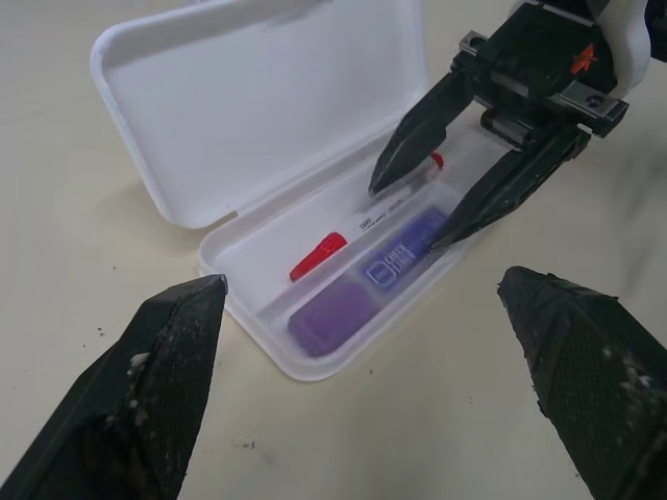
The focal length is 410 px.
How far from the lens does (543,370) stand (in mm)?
84

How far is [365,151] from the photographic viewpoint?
266 mm

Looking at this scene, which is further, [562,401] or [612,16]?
[612,16]

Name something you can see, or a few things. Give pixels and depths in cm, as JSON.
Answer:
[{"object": "purple marker", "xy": [365, 286], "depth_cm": 19.6}, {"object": "red marker", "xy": [318, 255], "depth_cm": 20.2}]

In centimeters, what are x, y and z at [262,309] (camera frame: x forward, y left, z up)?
(19.8, 3.4, -2.8)

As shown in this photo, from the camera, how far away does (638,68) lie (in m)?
0.165

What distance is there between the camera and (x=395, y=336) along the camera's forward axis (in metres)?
0.199

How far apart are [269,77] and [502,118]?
0.386ft

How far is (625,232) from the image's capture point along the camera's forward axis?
25.3cm

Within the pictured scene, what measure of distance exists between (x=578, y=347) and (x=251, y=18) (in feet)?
0.620

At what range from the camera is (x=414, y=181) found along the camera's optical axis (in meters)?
0.247

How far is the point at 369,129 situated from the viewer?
265 millimetres

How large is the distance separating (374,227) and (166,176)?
0.105 metres

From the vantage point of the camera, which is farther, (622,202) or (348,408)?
(622,202)

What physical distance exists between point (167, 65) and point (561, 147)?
168mm

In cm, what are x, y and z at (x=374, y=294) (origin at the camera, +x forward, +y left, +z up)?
(19.4, -1.9, -2.0)

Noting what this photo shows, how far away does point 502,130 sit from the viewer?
20.6 centimetres
